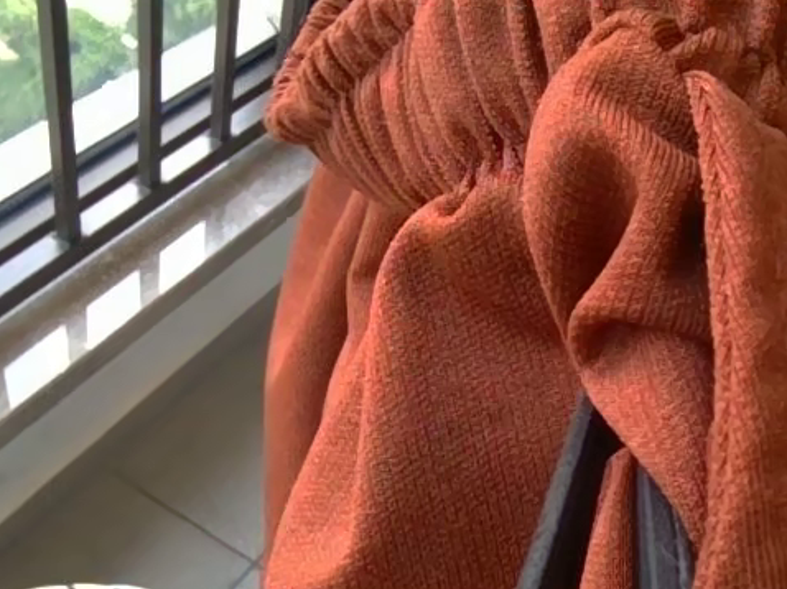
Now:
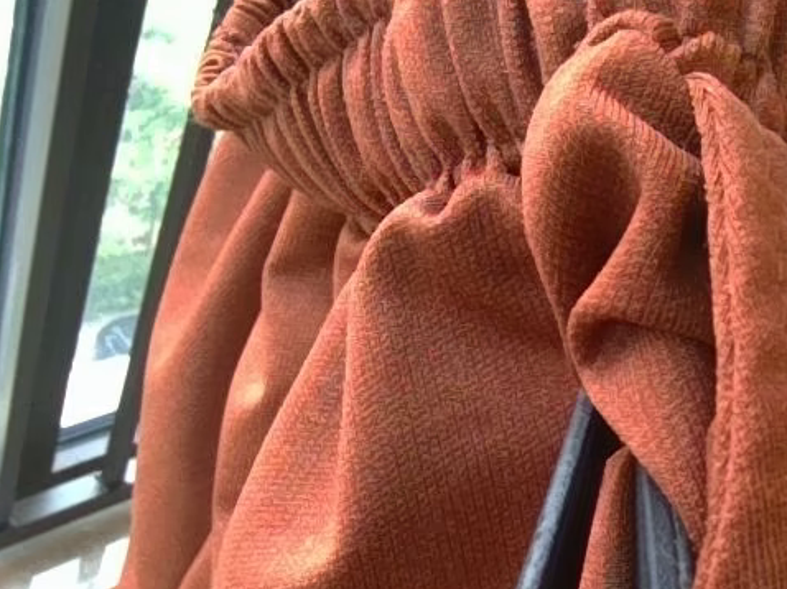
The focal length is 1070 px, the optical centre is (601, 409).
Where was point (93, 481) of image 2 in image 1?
out of view
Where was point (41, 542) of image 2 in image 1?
out of view
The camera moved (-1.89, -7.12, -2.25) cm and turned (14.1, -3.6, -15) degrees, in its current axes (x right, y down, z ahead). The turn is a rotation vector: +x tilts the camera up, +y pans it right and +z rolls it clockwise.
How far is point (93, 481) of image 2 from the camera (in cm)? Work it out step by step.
Match in image 1: out of view, so can't triangulate
Depth ≈ 116.7 cm
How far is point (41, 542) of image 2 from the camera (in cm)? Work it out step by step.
Match in image 1: out of view, so can't triangulate
Depth ≈ 114.8 cm
